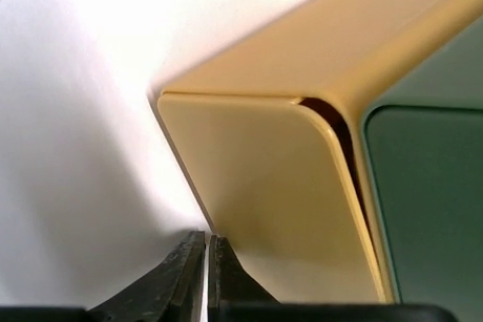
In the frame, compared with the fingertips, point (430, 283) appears lower.
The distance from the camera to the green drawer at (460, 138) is 3 inches.
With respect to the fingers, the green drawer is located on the right.
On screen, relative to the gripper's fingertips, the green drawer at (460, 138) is higher.
